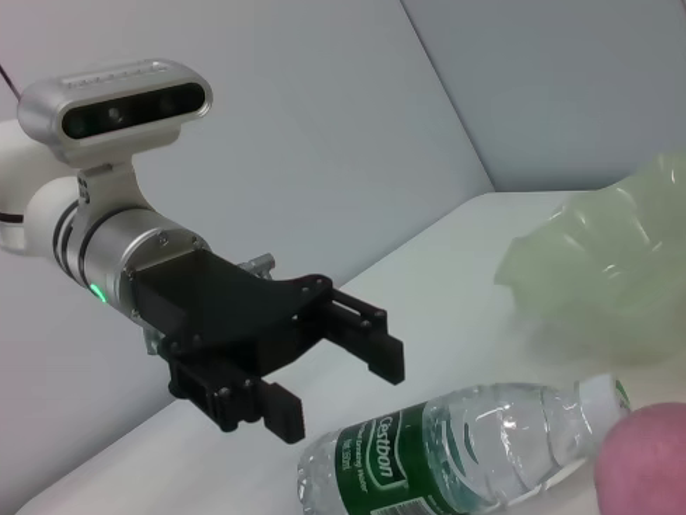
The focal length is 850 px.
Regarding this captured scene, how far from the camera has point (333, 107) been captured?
3.061ft

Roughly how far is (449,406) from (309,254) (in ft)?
1.709

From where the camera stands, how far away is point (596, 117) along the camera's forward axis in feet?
2.531

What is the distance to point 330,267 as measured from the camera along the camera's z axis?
959mm

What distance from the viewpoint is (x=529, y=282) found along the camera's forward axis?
567 mm

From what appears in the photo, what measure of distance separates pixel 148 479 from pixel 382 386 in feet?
0.733

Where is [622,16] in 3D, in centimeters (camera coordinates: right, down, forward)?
(22.3, -19.3, 67.1)

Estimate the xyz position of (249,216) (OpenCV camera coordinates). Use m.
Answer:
(-0.102, -0.044, 0.920)

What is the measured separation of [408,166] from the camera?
973 mm

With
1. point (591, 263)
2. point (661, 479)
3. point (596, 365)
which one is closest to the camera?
point (661, 479)

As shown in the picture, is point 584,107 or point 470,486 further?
point 584,107

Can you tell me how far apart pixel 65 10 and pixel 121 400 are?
393 millimetres

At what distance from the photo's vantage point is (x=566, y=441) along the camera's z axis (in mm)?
430

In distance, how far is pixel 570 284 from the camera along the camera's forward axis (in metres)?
0.592

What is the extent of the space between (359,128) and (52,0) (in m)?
0.337

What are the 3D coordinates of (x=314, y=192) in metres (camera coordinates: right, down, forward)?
(-0.031, -0.072, 0.940)

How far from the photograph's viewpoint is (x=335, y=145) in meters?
0.940

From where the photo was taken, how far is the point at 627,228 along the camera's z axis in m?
0.612

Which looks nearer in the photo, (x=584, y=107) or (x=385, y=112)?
(x=584, y=107)

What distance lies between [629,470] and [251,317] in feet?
0.565

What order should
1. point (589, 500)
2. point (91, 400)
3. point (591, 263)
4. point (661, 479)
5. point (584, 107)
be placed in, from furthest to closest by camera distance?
point (91, 400) → point (584, 107) → point (591, 263) → point (589, 500) → point (661, 479)

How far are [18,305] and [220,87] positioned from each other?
295 mm

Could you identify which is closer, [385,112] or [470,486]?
[470,486]
